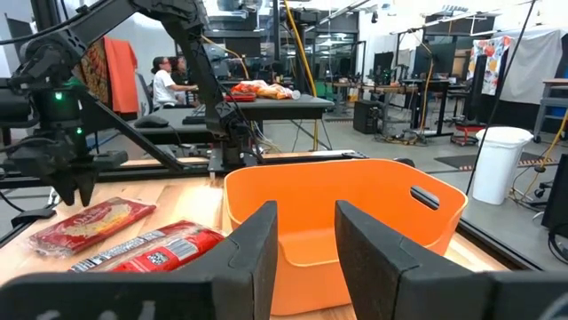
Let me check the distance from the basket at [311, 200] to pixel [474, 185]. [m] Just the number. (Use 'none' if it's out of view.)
2.69

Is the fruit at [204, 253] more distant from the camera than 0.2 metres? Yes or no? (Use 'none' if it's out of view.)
none

